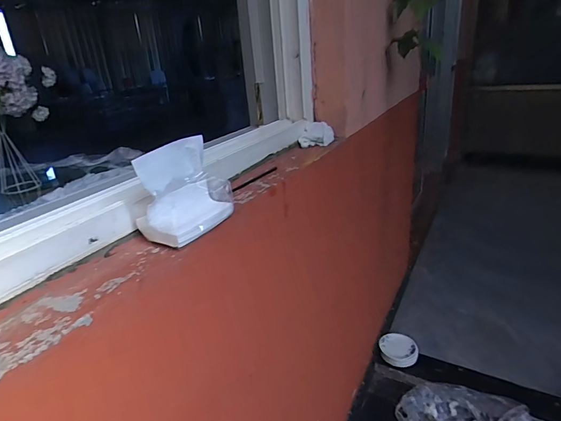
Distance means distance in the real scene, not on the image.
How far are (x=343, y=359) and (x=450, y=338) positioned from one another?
0.574 meters

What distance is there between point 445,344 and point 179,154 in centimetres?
171.6

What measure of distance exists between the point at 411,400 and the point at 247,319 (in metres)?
0.713

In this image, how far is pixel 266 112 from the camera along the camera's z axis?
3.653 feet

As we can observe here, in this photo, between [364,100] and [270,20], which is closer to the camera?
[270,20]

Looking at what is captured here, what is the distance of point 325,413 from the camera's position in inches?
58.04

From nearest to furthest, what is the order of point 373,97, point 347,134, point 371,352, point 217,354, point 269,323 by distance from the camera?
1. point 347,134
2. point 373,97
3. point 217,354
4. point 269,323
5. point 371,352

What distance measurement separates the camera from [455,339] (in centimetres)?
177.7

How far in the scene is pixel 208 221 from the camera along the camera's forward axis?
1.789 ft

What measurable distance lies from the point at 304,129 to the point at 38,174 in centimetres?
185.3

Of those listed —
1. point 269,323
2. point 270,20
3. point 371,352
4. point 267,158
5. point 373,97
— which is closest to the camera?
point 267,158

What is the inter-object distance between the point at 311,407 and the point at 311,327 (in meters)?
0.302

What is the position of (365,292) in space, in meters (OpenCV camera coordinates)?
(0.366, 0.352, 1.613)

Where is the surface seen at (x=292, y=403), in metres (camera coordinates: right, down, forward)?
(0.045, 0.750, 1.439)

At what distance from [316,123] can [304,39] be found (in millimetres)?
216

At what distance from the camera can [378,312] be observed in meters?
1.746

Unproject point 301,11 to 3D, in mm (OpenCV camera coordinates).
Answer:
(51, -494, 918)

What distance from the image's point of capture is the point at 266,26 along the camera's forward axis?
97.8cm

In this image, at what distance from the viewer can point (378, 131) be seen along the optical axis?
4.494ft

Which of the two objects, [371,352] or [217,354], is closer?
[217,354]

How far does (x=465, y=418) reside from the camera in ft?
4.705

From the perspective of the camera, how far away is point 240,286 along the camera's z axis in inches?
61.80

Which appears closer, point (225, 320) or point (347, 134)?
point (347, 134)
